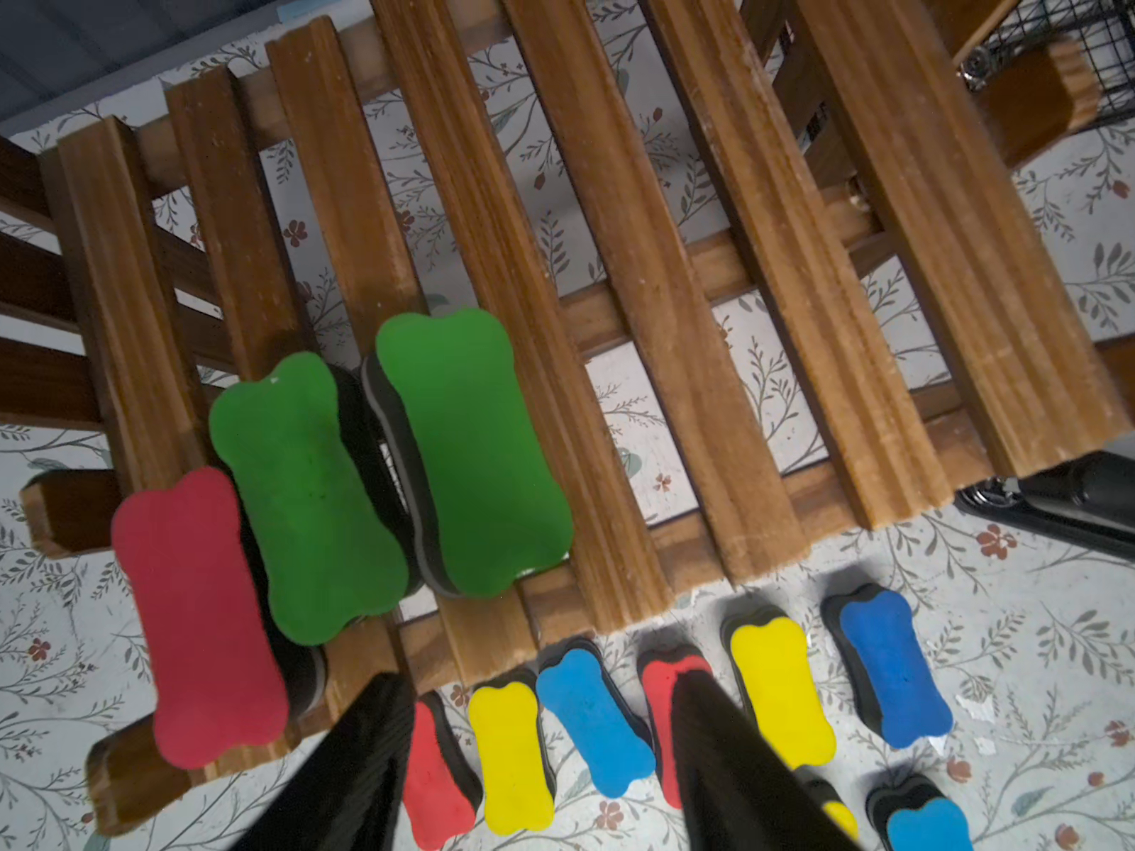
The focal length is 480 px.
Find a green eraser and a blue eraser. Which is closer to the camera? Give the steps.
Green eraser: at (443, 391), depth: about 12.8 cm
Blue eraser: at (608, 734), depth: about 25.4 cm
Comparison: 12.8 < 25.4
Closer: green eraser
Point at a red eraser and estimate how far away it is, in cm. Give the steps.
Position in the image: (177, 530)
Endpoints: (144, 631), (257, 603)
Apparent size = sqrt((257 - 144)^2 + (631 - 603)^2) = 116 px
Real size: about 3.3 cm
Depth = focal length * real size / apparent size = 480 * 3.3 / 116 = 13.7 cm
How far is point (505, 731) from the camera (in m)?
0.259
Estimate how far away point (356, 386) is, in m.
0.133
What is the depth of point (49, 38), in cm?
33.5
